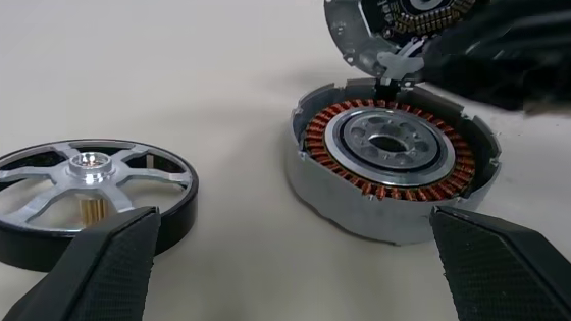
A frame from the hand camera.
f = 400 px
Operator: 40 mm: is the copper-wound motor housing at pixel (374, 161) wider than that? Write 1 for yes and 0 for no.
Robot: 1
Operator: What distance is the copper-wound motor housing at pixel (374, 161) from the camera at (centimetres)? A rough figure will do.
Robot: 17
